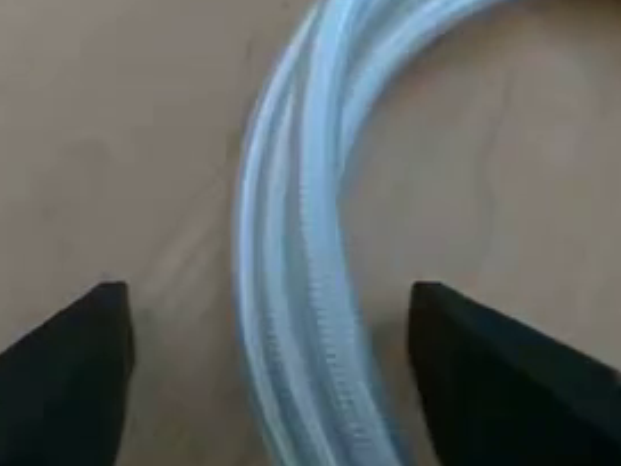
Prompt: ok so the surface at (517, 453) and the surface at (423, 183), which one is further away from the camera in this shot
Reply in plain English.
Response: The surface at (423, 183), I'd say.

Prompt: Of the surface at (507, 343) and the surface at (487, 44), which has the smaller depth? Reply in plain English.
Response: The surface at (507, 343) is closest.

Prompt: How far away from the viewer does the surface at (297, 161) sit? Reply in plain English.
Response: 10.2 cm.

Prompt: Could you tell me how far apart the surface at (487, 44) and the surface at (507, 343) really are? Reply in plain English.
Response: My estimate is 5.6 cm.

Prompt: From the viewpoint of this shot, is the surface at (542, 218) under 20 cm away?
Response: Yes.

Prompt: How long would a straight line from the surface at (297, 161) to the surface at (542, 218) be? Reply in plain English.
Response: The distance is about 4.3 cm.

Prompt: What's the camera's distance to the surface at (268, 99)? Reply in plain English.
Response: The camera is 10.6 cm from the surface at (268, 99).

